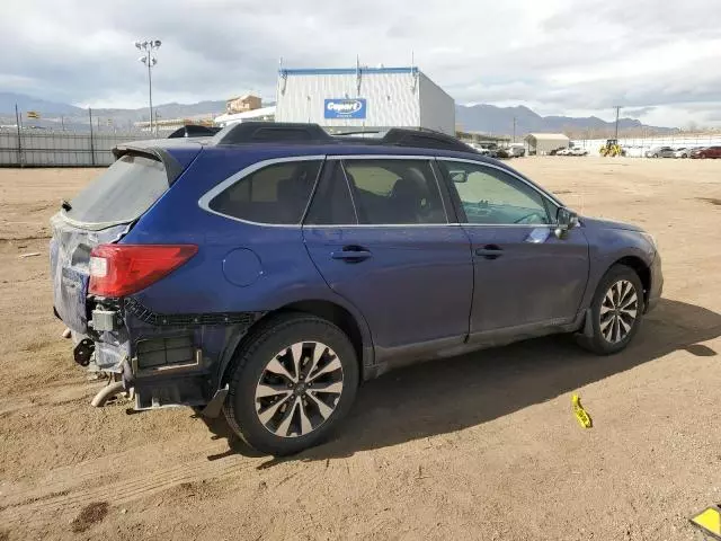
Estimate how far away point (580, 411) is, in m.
4.051
